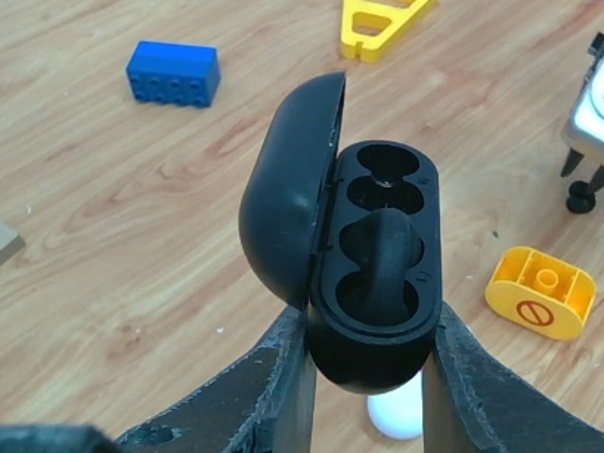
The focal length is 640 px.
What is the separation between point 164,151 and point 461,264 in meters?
0.24

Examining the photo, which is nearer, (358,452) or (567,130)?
(567,130)

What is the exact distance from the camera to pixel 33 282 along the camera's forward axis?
0.44 meters

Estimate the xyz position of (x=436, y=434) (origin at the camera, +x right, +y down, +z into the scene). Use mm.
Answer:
(23, 35, 105)

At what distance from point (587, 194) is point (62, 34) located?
1.554 feet

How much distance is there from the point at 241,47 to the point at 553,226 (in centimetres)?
31.7

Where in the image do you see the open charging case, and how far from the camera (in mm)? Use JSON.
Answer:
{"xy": [378, 245], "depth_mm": 115}

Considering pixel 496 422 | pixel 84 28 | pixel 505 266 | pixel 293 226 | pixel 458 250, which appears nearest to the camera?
pixel 496 422

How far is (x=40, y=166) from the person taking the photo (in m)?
0.50

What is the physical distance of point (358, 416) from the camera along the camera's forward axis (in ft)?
1.21

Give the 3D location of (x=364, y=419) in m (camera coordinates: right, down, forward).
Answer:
(0.037, 0.113, 0.368)

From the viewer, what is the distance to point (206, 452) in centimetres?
6.7

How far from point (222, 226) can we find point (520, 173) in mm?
231

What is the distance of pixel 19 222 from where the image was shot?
0.47m

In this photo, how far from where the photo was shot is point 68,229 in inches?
18.28

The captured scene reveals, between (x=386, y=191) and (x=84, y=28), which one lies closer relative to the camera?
(x=386, y=191)

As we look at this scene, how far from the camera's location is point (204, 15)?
618 millimetres

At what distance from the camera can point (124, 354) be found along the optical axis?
0.40m
